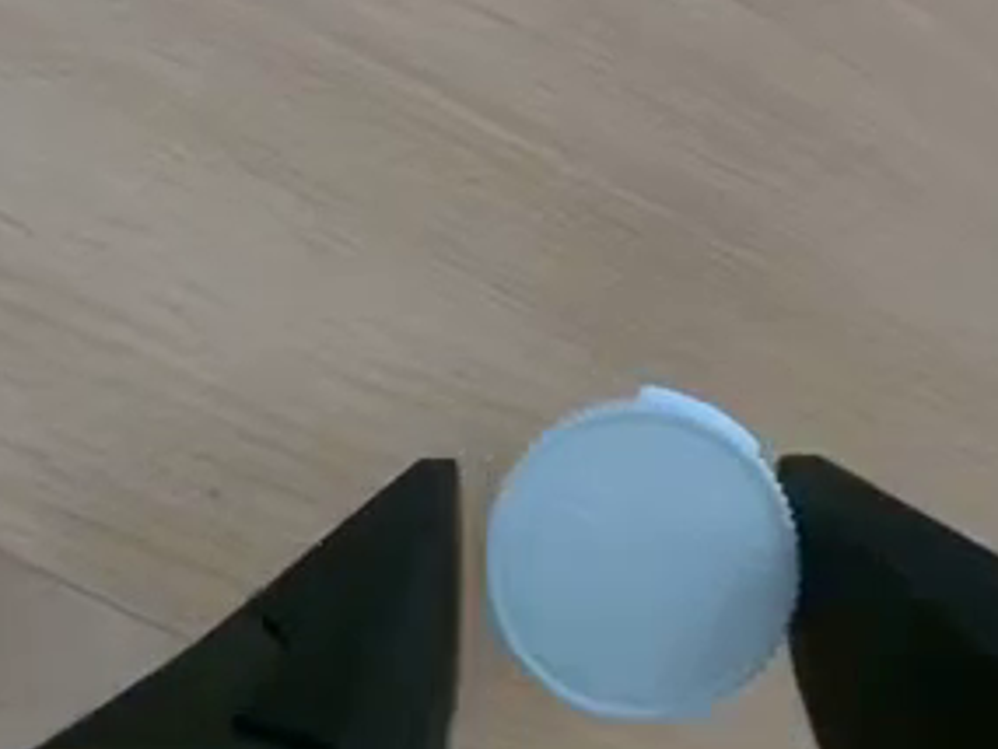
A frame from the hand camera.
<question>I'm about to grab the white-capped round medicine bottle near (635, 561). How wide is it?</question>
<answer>Something like 2.6 cm.</answer>
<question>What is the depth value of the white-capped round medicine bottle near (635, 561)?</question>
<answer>Estimated at 9.5 cm.</answer>
